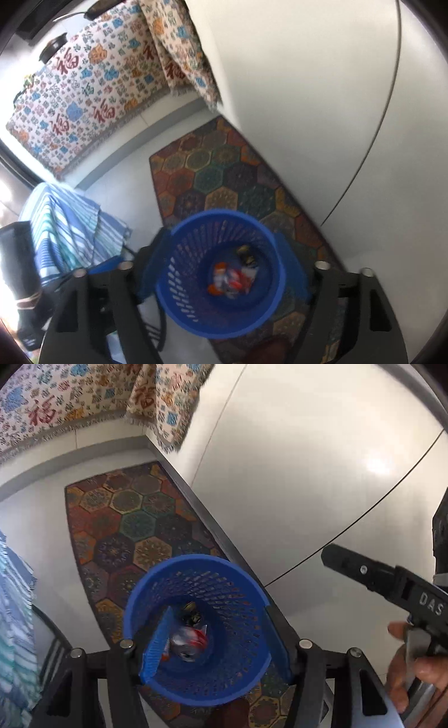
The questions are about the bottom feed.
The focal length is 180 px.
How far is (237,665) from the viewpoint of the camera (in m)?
0.31

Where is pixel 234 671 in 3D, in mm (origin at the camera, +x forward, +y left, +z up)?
(301, -24, -249)

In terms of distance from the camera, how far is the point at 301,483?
33.1cm

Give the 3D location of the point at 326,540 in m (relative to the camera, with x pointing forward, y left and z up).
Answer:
(0.336, -0.213, 0.013)

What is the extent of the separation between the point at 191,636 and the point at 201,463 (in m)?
0.49

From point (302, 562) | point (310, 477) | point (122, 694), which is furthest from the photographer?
point (302, 562)

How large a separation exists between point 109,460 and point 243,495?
69.6 cm

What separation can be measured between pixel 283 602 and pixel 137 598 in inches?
15.87

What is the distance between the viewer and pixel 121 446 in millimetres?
691

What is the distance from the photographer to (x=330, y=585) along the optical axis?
35.7 centimetres

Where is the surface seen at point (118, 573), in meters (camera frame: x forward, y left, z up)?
(0.462, 0.308, -0.078)

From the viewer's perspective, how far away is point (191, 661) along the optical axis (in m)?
0.38

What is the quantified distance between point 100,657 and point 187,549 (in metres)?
0.55

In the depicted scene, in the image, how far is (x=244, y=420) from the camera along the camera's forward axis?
356 millimetres

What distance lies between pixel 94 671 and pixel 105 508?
651 mm

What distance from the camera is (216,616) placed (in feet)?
1.48

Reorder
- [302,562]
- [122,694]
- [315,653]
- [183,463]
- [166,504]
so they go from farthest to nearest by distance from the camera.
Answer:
[166,504] → [183,463] → [302,562] → [315,653] → [122,694]

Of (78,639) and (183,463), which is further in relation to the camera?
(183,463)

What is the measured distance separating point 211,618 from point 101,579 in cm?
33.9

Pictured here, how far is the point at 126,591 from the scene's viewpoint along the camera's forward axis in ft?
1.47

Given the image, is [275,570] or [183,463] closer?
[275,570]

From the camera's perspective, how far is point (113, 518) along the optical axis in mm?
543

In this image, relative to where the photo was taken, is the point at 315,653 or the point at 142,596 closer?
the point at 315,653
